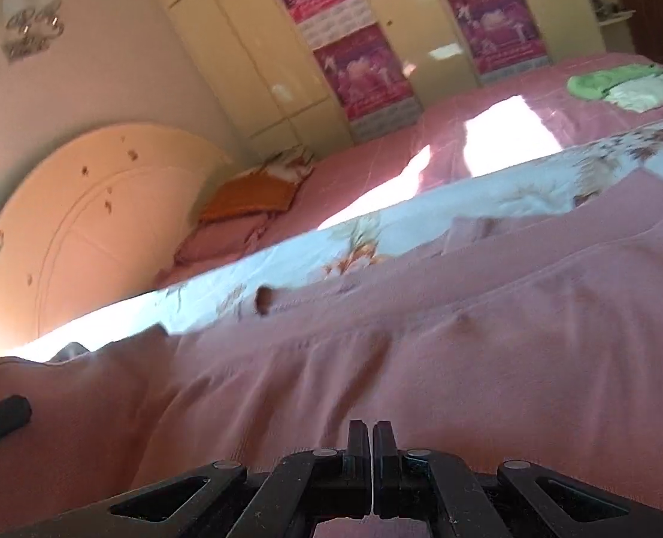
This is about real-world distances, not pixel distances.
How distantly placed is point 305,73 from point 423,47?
62.7 cm

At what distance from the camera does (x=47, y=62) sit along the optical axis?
1.35m

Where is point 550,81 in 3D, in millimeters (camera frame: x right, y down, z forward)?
(753, -693, 1356)

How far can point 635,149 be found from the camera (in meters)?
0.27

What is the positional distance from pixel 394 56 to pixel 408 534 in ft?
7.60

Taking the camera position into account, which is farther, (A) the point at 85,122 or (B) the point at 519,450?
(A) the point at 85,122

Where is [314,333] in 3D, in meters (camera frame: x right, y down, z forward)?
(-0.011, 0.040, 0.280)

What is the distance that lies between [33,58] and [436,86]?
1.88 m

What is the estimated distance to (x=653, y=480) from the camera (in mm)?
108

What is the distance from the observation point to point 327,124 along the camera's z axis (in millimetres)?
2357

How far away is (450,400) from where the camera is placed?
0.607 feet

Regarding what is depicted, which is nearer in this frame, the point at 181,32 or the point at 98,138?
the point at 98,138

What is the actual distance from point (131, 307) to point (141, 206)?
114.9cm

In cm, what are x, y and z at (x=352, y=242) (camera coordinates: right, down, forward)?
(1.7, -2.3, 37.5)

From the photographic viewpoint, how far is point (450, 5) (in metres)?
1.90

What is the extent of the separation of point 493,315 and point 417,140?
140.2cm

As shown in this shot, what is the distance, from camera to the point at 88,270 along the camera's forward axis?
128.3 cm

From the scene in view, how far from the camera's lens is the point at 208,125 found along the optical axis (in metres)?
2.20

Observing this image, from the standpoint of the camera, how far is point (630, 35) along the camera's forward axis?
1.99 meters

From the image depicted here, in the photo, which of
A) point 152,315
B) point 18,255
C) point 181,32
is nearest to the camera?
point 152,315

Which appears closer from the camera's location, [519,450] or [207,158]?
[519,450]

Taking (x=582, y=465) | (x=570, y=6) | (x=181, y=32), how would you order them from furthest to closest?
(x=181, y=32)
(x=570, y=6)
(x=582, y=465)

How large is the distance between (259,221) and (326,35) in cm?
117.4
